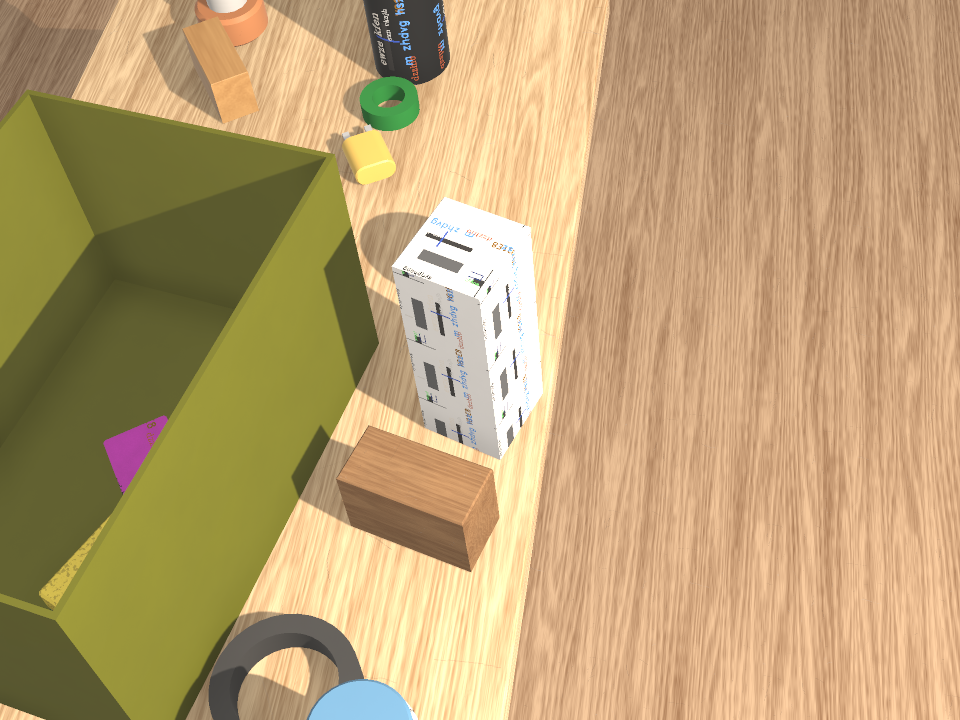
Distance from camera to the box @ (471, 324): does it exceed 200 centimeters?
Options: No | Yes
No
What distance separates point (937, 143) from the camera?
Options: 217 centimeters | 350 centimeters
217 centimeters
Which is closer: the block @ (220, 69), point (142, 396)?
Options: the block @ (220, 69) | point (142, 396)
point (142, 396)
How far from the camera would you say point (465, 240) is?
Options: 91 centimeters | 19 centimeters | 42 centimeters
91 centimeters
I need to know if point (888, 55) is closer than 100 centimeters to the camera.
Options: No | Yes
No
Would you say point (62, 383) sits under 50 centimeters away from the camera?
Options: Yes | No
No
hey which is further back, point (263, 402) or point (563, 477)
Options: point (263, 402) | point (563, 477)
point (563, 477)
